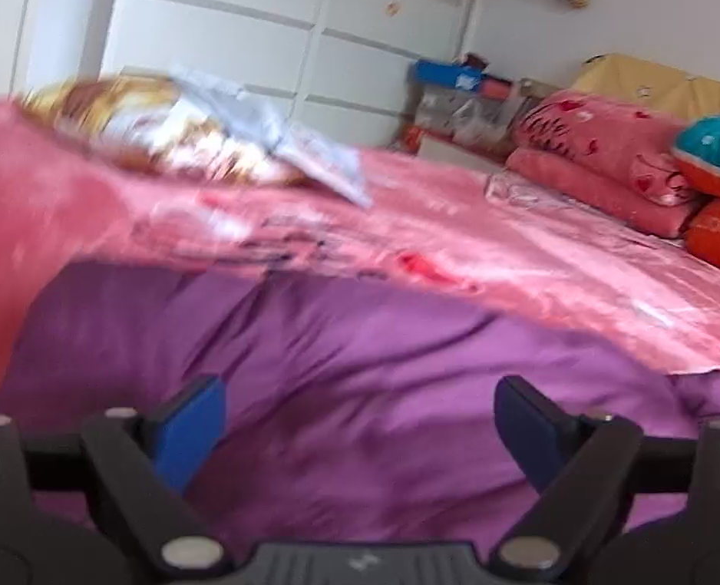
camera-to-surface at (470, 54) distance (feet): 7.6
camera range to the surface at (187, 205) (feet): 1.9
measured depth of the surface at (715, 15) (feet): 5.2
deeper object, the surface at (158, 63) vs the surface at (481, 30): surface at (481, 30)
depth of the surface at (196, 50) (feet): 6.4
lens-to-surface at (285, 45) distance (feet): 7.0
